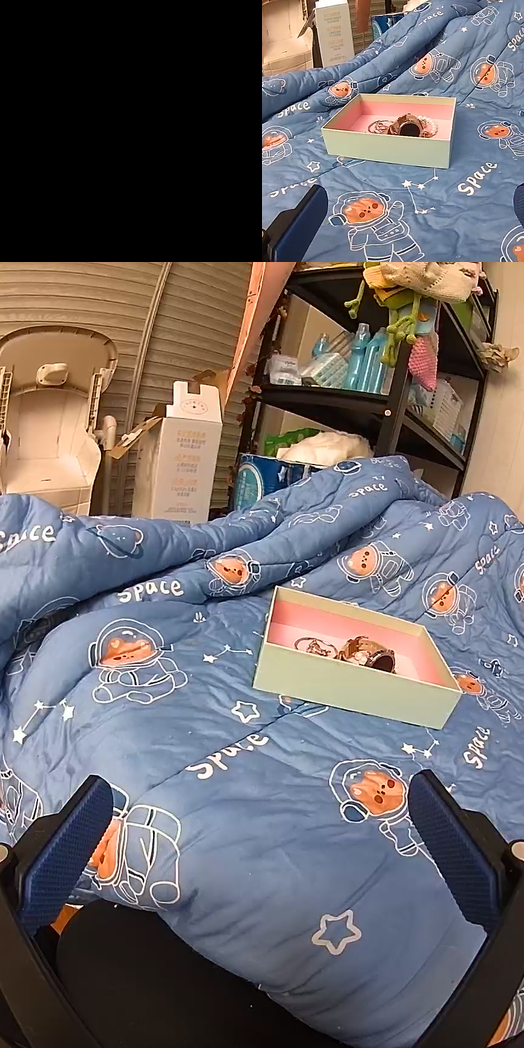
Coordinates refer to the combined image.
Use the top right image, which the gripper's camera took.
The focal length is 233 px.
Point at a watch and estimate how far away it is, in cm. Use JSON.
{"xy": [408, 129], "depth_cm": 37.6}
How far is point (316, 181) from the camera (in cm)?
29.8
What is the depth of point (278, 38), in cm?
123.5
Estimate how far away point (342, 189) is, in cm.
28.8
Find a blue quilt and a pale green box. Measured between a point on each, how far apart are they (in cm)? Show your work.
Blue quilt: pixel (514, 169), depth ≈ 30.9 cm
Pale green box: pixel (388, 149), depth ≈ 33.0 cm
Offset across the image ≈ 18.3 cm
Depth offset = 33.0 - 30.9 = 2.1 cm
Total distance = √(offset across the image² + depth offset²) = √(18.3² + 2.1²) = 18.4 cm
